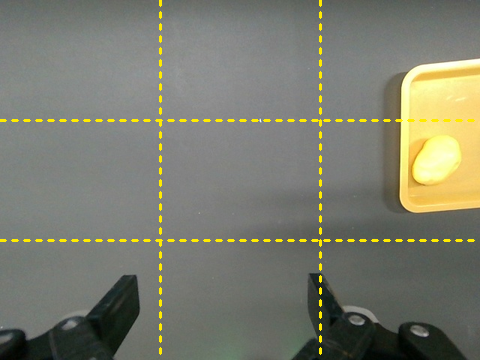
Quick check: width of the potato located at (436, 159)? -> 67 mm
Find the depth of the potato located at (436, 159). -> 506 mm
